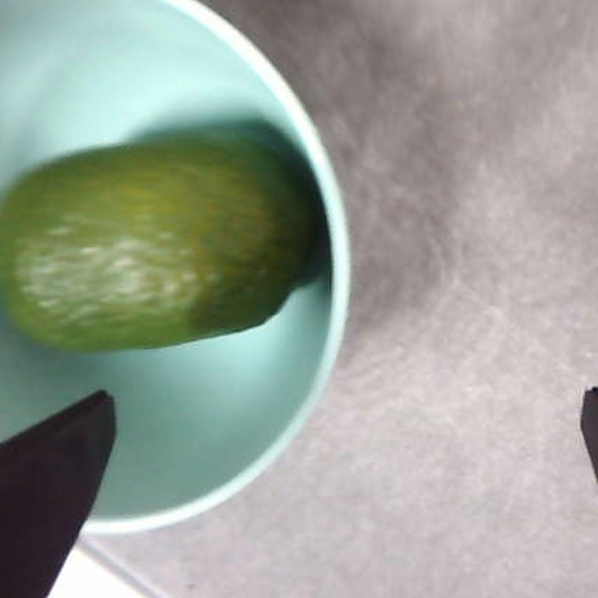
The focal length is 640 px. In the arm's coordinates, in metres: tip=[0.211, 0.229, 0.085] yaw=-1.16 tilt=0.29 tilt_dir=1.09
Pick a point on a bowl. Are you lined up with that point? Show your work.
Bowl: pixel (30, 61)
Spot straight below the gripper: (389, 331)
Offset right in the picture ≈ -0.081 m
Offset up in the picture ≈ 0.069 m
Picture right, in the arm's axes = (cos(yaw), sin(yaw)) = (cos(-1.16), sin(-1.16)) = (0.399, -0.917)
Picture up, in the arm's axes = (-sin(yaw), cos(yaw)) = (0.917, 0.399)
Move = offset right * picture right + offset up * picture up = -0.081 * (0.399, -0.917) + 0.069 * (0.917, 0.399) = (0.031, 0.102) m
Goal = tip + move = (0.211, 0.229) + (0.031, 0.102) = (0.242, 0.331) m
Length of the move = sqrt(0.031^2 + 0.102^2) = 0.107 m
Lined up (within 0.02 m)? 0.107 >= 0.02, so no
